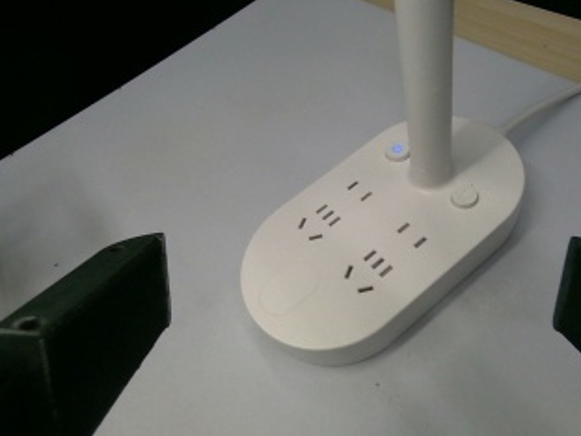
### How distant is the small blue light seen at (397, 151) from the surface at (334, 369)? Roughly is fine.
13 centimetres.

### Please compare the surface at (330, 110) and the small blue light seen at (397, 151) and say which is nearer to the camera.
The small blue light seen at (397, 151).

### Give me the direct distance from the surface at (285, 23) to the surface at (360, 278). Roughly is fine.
33 centimetres.

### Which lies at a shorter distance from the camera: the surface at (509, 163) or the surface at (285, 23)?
The surface at (509, 163).

